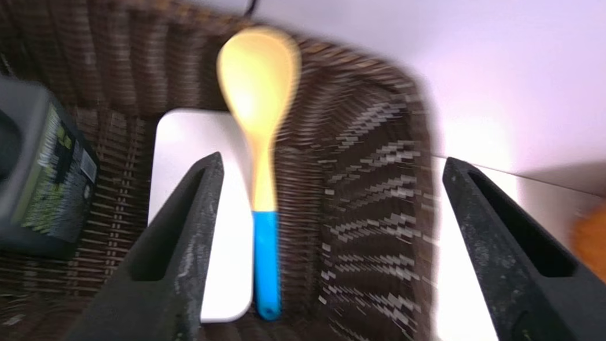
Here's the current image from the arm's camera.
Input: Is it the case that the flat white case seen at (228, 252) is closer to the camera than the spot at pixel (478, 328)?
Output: Yes.
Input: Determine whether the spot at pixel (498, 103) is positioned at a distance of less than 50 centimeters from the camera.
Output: Yes.
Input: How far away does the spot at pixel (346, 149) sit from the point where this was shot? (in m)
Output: 0.280 meters.
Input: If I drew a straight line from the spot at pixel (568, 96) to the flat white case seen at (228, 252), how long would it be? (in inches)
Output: 10.1 inches.
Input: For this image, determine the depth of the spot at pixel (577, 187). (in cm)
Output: 39.8 centimeters.
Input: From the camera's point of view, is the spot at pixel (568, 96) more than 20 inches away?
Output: No.
